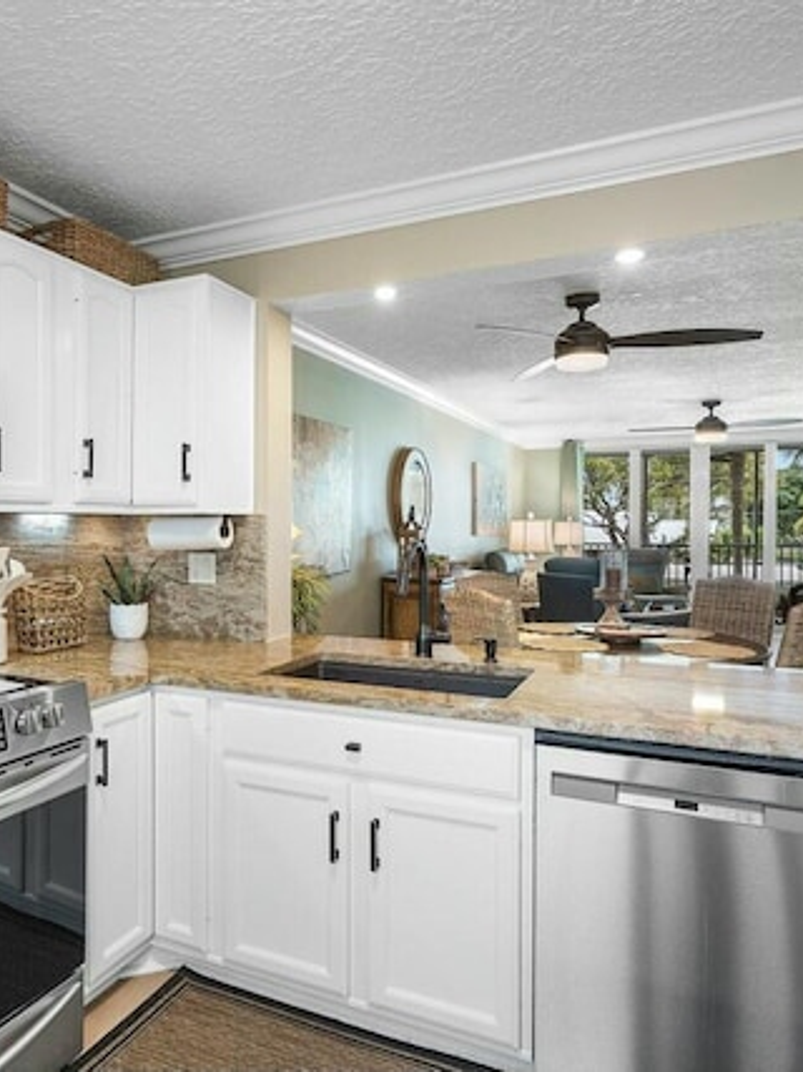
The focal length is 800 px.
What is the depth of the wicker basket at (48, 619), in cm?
278.7
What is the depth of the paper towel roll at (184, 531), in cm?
305.9
